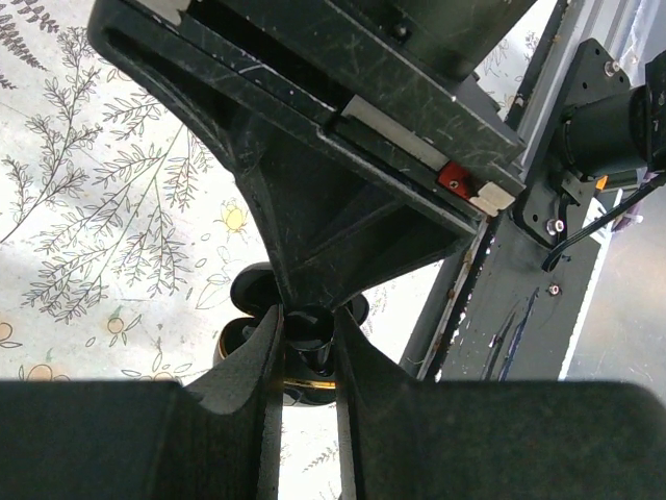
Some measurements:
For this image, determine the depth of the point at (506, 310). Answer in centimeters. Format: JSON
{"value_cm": 36.6}

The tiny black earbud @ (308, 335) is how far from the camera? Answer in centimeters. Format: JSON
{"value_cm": 14.8}

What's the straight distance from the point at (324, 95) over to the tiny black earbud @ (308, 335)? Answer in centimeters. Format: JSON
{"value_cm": 8.2}

